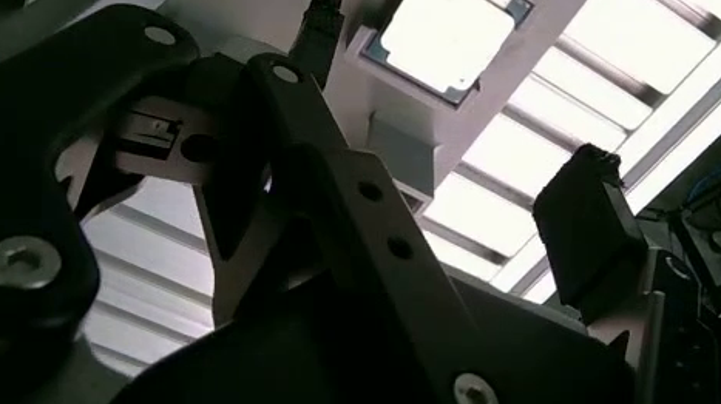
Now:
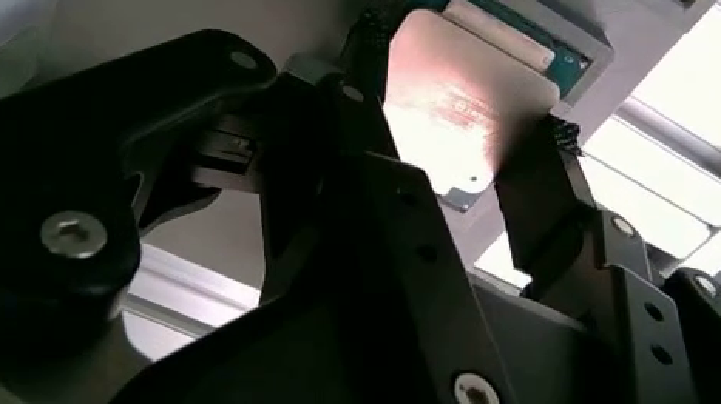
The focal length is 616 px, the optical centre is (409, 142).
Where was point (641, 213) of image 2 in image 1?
[577, 120]
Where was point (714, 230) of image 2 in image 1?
[628, 133]
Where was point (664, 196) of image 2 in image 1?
[592, 107]
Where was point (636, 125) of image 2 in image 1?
[569, 55]
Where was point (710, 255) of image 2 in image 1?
[627, 153]
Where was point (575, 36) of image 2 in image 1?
out of view
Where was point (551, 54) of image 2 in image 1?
out of view
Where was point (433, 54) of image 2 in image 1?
[436, 0]
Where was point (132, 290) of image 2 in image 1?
hidden
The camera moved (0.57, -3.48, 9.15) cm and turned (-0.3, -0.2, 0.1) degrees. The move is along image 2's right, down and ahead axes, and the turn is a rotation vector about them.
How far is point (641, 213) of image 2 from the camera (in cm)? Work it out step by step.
Match in image 1: (577, 120)
Lens distortion: small
Corrected for the turn = (577, 120) rotated by (0.3, 0.2, -0.1) degrees = (579, 116)
Parallax in y = 116 - 213 = -97 px
Pixels from centre = 116 - 142 = -26 px
Depth = (focal length * move down - pixels from centre * move ahead) / parallax = (616 * (-3.48) - (-26) * 9.15) / (-97) = (-2143.68 - (-237.9)) / (-97) = -1905.78 / (-97) = 19.6 cm
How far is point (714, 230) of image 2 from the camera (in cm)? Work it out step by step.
Match in image 1: (628, 133)
Lens distortion: small
Corrected for the turn = (628, 133) rotated by (0.3, 0.2, -0.1) degrees = (630, 129)
Parallax in y = 129 - 230 = -101 px
Pixels from centre = 129 - 142 = -13 px
Depth = (focal length * move down - pixels from centre * move ahead) / parallax = (616 * (-3.48) - (-13) * 9.15) / (-101) = (-2143.68 - (-118.95)) / (-101) = -2024.73 / (-101) = 20.0 cm
